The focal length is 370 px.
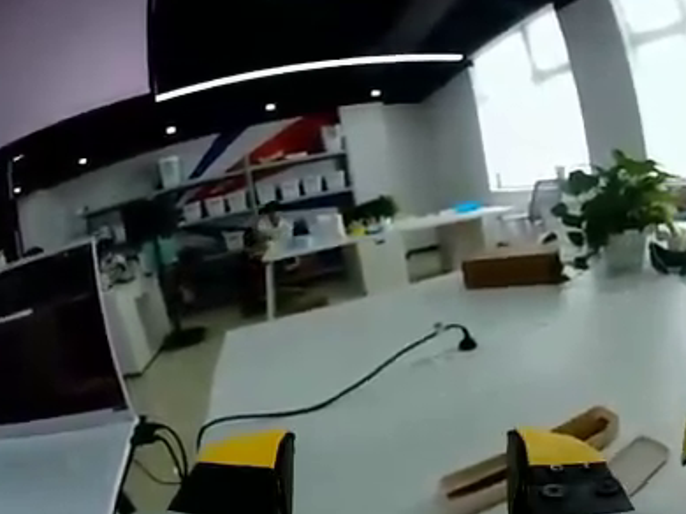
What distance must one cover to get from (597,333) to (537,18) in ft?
12.870

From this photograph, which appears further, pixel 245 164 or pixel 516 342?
pixel 245 164

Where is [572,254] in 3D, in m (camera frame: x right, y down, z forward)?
(0.664, -0.010, 0.938)

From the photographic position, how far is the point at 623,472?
26.9 centimetres

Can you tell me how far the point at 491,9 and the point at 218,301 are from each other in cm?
555.9

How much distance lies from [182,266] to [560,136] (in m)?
5.597

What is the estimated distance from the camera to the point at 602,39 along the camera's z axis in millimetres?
2182

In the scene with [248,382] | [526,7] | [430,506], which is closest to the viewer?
[430,506]

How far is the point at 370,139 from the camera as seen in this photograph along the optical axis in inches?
240.46

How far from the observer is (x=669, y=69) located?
65.72 inches

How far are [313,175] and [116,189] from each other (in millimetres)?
3758

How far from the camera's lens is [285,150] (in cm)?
614.3

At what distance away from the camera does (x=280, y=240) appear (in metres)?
3.985

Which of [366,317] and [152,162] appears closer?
[366,317]

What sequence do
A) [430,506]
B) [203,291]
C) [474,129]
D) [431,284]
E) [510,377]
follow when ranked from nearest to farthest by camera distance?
1. [430,506]
2. [510,377]
3. [431,284]
4. [474,129]
5. [203,291]

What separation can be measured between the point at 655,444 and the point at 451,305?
731mm

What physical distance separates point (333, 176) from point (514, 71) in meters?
3.391

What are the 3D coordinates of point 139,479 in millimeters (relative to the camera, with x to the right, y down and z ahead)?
(-1360, 1354, 1784)

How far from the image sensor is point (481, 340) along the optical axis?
2.409ft

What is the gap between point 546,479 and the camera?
6.6 centimetres

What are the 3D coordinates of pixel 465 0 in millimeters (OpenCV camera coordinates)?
(1125, -2665, 3028)

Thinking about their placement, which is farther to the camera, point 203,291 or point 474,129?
point 203,291

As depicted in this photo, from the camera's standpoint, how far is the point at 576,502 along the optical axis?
0.182ft
